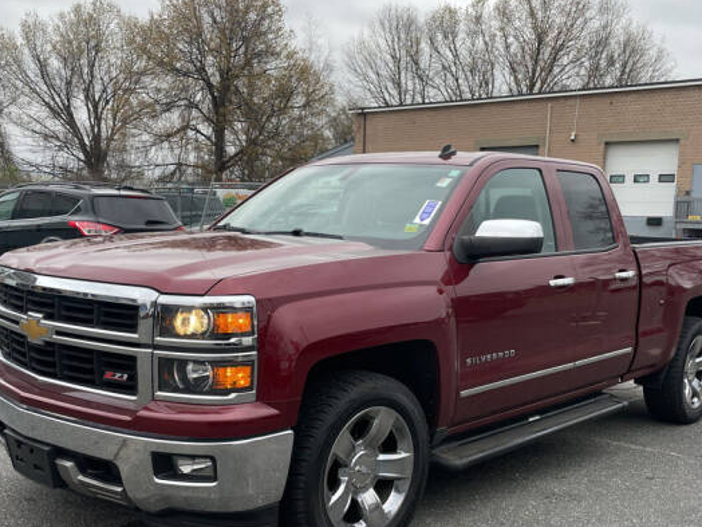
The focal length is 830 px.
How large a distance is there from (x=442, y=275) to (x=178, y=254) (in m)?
1.21

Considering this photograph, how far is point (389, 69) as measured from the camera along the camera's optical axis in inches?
2203

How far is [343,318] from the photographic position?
3372 millimetres

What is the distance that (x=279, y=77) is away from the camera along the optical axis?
41956 millimetres

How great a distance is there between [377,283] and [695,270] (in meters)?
3.30

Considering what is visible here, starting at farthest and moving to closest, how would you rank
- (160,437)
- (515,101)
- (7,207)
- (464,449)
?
1. (515,101)
2. (7,207)
3. (464,449)
4. (160,437)

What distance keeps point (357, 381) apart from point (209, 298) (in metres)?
0.79

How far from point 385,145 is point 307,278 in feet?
114

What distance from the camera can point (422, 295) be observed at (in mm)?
3724

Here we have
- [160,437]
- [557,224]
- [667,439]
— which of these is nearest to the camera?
[160,437]

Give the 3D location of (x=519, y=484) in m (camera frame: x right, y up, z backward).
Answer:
(0.96, -1.25, -4.62)

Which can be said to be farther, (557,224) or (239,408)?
(557,224)

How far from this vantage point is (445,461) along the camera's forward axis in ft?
12.6

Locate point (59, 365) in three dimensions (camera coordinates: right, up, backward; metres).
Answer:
(-1.20, -0.42, -3.41)

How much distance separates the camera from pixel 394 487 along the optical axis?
3.69m

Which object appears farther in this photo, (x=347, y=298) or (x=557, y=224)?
(x=557, y=224)

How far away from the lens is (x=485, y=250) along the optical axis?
386cm

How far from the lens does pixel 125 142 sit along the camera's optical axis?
146 ft

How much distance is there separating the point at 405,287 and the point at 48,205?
31.2ft

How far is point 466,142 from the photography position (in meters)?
35.0

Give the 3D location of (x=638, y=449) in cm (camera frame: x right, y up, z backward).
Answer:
(190, -123, -537)

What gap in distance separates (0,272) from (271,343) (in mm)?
1535

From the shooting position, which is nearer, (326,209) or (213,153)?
(326,209)
